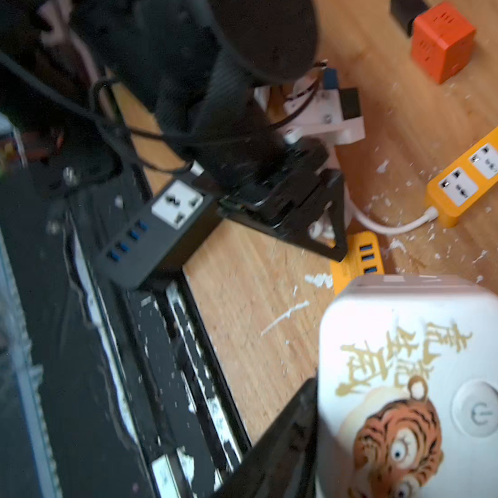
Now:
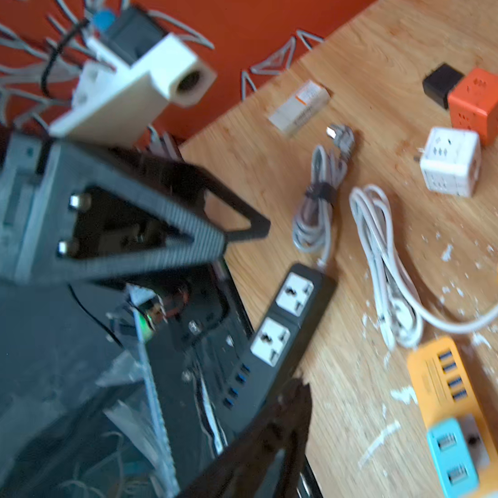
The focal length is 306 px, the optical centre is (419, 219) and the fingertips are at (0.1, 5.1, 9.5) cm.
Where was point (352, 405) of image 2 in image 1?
[262, 282]
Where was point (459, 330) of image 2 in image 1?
[382, 231]
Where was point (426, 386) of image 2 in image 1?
[343, 270]
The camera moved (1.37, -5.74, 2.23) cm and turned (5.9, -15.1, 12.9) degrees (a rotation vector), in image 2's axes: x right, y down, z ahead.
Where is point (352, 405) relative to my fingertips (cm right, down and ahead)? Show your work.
Same point in image 1: (262, 282)
Lens distortion: small, but non-square pixels can throw off triangulation
Depth by eye: about 30.9 cm
Right of the camera: about -6.8 cm
Down from the camera: about 17.6 cm
Offset = (right, down, depth) - fingertips = (-6.8, 17.6, 30.9) - (0.1, 5.1, 9.5) = (-6.9, 12.5, 21.4) cm
Between the fingers? no
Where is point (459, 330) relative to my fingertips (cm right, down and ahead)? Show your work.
Same point in image 1: (382, 231)
Lens distortion: small, but non-square pixels can throw off triangulation
Depth by eye: about 31.0 cm
Right of the camera: about 4.0 cm
Down from the camera: about 10.5 cm
Offset = (right, down, depth) - fingertips = (4.0, 10.5, 31.0) - (0.1, 5.1, 9.5) = (3.9, 5.4, 21.5) cm
Between the fingers? no
